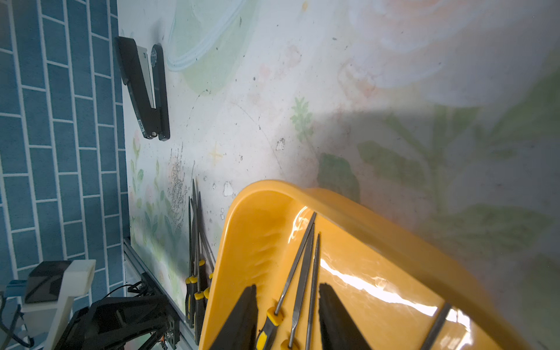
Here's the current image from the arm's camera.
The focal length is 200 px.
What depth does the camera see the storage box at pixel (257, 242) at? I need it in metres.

0.170 m

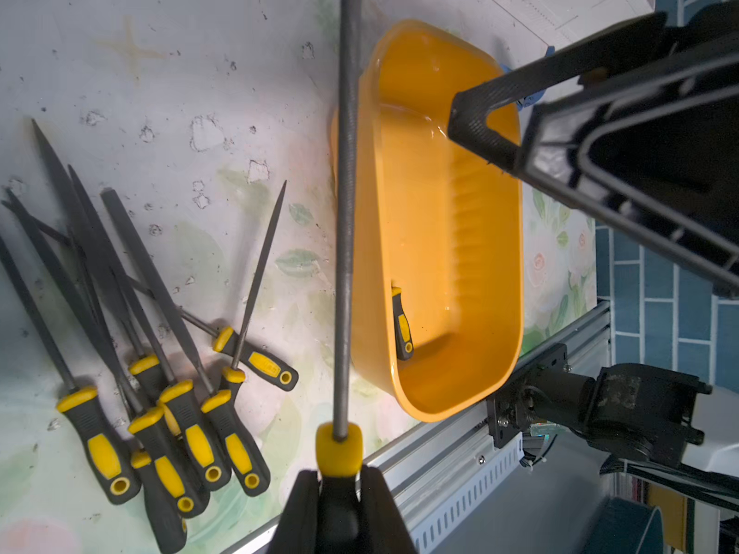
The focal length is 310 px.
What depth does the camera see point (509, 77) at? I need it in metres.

0.142 m

